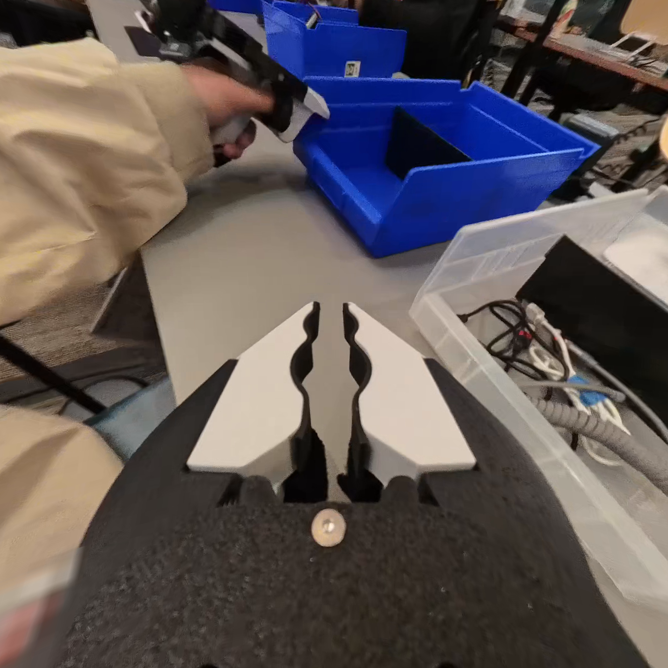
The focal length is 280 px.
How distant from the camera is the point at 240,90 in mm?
274

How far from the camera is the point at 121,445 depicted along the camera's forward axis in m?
0.251

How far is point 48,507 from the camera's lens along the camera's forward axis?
0.165 metres

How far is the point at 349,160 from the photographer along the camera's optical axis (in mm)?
413

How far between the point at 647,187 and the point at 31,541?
122.67 inches

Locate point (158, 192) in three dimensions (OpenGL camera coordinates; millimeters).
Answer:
(-166, 134, -267)

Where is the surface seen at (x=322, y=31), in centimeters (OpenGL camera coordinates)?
(-2.3, 62.6, -58.1)

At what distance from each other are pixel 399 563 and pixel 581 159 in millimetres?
459

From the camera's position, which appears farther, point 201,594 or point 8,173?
point 8,173

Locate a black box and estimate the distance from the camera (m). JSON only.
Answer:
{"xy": [594, 299], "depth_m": 0.242}

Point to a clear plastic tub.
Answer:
(507,259)

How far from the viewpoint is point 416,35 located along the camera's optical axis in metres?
0.859

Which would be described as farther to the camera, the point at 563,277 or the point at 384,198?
the point at 384,198

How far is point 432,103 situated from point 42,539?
1.967ft

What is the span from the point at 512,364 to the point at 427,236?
0.165m

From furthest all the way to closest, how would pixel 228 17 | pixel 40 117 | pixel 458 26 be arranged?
1. pixel 228 17
2. pixel 458 26
3. pixel 40 117

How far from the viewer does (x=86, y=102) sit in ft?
0.693

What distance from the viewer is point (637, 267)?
37.4cm

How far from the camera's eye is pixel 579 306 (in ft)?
0.832
